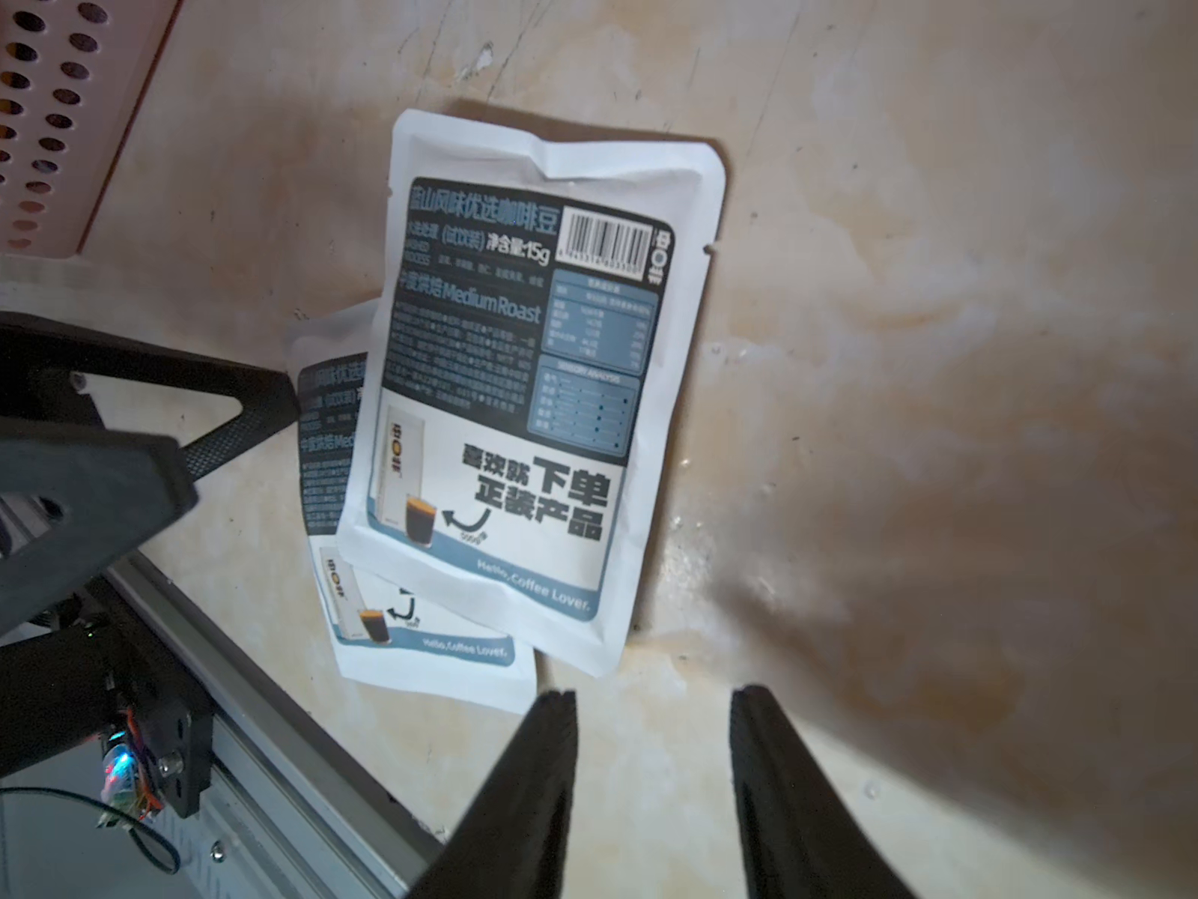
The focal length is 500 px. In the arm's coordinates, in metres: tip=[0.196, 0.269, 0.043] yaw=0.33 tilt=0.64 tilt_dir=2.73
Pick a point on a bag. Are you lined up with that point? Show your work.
Bag: pixel (549, 257)
Spot straight below the gripper: (718, 652)
Gap right in the image ~ -0.037 m
Gap up in the image ~ 0.091 m
Image right, in the arm's axes = (cos(yaw), sin(yaw)) = (cos(0.33), sin(0.33)) = (0.946, 0.324)
Image up, in the arm's axes = (-sin(yaw), cos(yaw)) = (-0.324, 0.946)
Move = gap right * image right + gap up * image up = -0.037 * (0.946, 0.324) + 0.091 * (-0.324, 0.946) = (-0.064, 0.074) m
Target = tip + move = (0.196, 0.269) + (-0.064, 0.074) = (0.132, 0.343) m
Distance to move = sqrt((-0.064)**2 + 0.074**2) = 0.098 m
Lined up (within 0.02 m)? 0.098 >= 0.02, so no
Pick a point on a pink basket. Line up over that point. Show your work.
Pink basket: pixel (70, 120)
Spot straight below the gripper: (718, 652)
Gap right in the image ~ -0.322 m
Gap up in the image ~ 0.185 m
Image right, in the arm's axes = (cos(yaw), sin(yaw)) = (cos(0.33), sin(0.33)) = (0.946, 0.324)
Image up, in the arm's axes = (-sin(yaw), cos(yaw)) = (-0.324, 0.946)
Move = gap right * image right + gap up * image up = -0.322 * (0.946, 0.324) + 0.185 * (-0.324, 0.946) = (-0.365, 0.071) m
Target = tip + move = (0.196, 0.269) + (-0.365, 0.071) = (-0.169, 0.340) m
Distance to move = sqrt((-0.365)**2 + 0.071**2) = 0.372 m
Lined up before the move (within 0.02 m)? 0.372 >= 0.02, so no
